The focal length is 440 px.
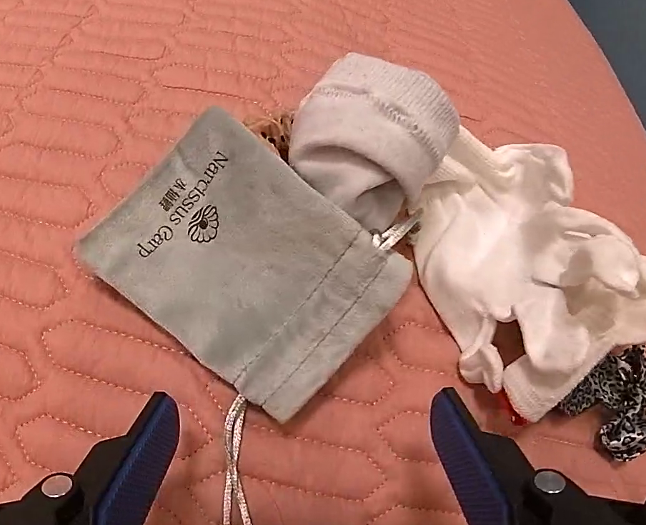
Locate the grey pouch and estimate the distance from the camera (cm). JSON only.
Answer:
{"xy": [240, 257], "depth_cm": 14.3}

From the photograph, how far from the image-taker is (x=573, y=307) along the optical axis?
5.69 inches

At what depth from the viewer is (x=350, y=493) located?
0.456ft

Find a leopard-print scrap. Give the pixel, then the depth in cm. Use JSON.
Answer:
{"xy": [625, 398], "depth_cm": 16.7}

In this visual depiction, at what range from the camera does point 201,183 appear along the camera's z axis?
0.14 m

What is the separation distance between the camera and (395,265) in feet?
0.47

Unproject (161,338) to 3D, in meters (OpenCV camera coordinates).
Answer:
(-0.057, 0.027, 0.146)

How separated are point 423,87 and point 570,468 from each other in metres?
0.18

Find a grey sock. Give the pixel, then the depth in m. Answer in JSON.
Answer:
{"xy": [368, 135], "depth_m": 0.141}

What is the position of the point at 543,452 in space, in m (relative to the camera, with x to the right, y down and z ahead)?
(0.098, 0.082, 0.164)

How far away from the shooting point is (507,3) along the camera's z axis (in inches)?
14.86

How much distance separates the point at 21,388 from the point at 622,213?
1.157 ft

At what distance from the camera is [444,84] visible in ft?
0.85

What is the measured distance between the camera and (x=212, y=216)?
144 millimetres

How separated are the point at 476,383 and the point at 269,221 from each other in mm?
107

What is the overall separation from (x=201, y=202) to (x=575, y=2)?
5.109 ft

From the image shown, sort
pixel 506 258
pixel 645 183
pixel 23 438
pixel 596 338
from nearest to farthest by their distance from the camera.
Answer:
1. pixel 23 438
2. pixel 596 338
3. pixel 506 258
4. pixel 645 183

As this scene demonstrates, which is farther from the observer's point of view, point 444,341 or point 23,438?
point 444,341

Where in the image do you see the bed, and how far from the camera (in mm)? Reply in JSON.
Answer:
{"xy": [10, 114], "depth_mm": 171}

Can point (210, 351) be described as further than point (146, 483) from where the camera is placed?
Yes

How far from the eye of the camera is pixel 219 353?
0.14m
